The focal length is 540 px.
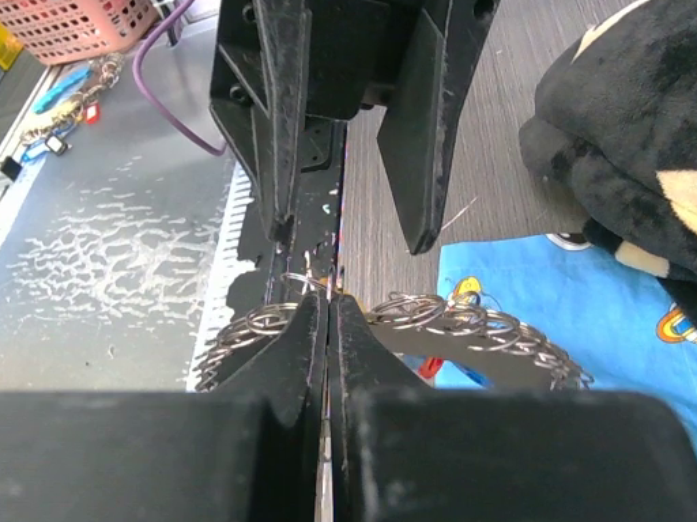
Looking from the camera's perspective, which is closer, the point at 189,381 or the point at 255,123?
the point at 255,123

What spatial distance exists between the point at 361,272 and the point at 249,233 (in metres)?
0.134

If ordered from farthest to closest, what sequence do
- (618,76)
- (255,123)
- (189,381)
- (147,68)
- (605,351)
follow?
(147,68) > (189,381) > (605,351) > (618,76) > (255,123)

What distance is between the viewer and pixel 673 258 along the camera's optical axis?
311mm

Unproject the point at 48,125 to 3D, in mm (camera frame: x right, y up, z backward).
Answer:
(-457, 206, -791)

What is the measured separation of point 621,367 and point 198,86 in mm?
625

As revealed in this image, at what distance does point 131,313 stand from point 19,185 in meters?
0.365

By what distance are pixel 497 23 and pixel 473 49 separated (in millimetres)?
487

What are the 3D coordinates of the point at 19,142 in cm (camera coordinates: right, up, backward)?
(-50.8, 18.4, -80.2)

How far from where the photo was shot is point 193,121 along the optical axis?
2.245 feet

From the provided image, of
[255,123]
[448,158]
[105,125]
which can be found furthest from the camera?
[105,125]

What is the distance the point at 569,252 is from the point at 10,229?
0.673m

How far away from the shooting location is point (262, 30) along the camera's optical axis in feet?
0.492

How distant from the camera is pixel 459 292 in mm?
412

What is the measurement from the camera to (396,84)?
20.1cm

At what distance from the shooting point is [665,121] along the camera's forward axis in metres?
0.293

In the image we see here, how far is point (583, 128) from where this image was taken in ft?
1.151

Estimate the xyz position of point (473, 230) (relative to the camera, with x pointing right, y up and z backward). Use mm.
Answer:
(105, 26, -453)

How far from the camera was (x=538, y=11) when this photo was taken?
58.3 centimetres

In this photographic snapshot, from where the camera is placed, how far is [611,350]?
0.362 m

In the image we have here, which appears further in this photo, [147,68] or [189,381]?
[147,68]

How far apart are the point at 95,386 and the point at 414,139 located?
43.5 cm

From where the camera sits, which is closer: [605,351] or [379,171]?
[605,351]
